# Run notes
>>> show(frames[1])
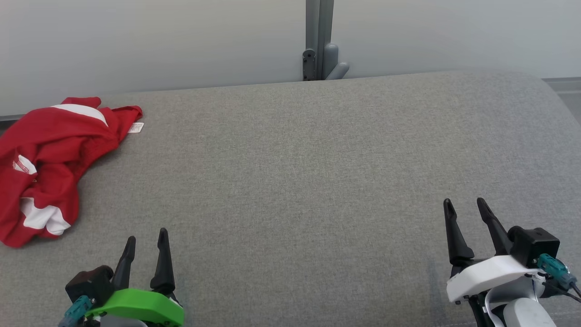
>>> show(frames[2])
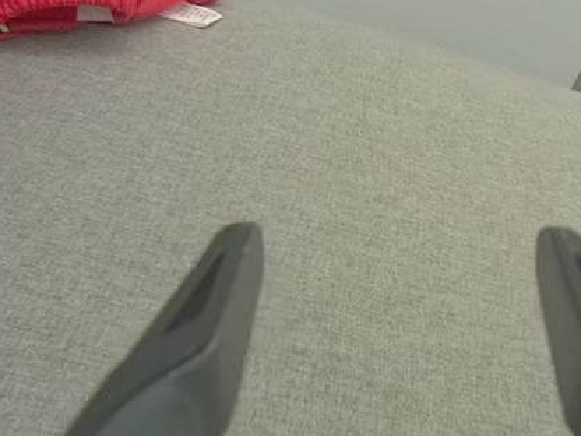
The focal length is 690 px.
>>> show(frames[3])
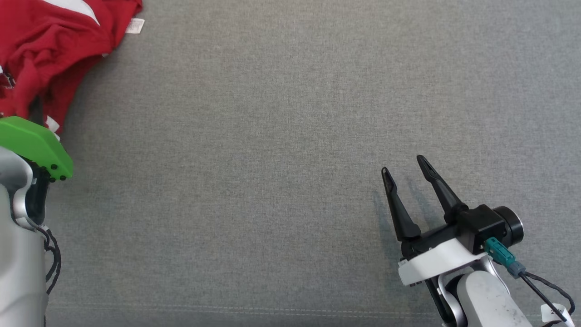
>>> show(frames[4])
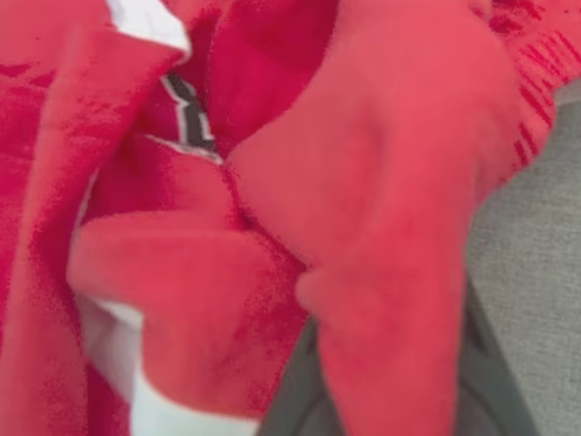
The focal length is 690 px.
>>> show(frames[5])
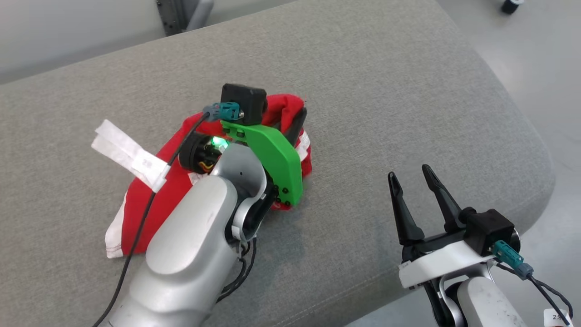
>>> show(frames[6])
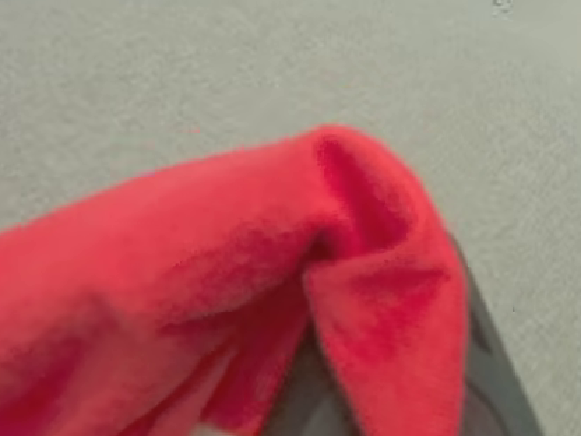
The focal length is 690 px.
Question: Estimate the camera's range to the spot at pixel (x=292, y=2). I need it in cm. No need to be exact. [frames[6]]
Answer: It's roughly 43 cm from the lens.

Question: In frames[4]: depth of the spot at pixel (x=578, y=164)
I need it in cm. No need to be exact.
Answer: 22 cm from the camera.

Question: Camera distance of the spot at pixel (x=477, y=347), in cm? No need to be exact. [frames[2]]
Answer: 24 cm or so.

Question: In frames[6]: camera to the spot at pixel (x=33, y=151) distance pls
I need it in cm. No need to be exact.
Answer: Roughly 31 cm from the viewpoint.

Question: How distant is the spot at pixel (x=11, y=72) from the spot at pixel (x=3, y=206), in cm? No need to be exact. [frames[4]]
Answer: Close to 3 cm.

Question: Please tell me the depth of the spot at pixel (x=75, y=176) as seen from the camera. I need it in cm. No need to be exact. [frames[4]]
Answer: 15 cm, roughly.

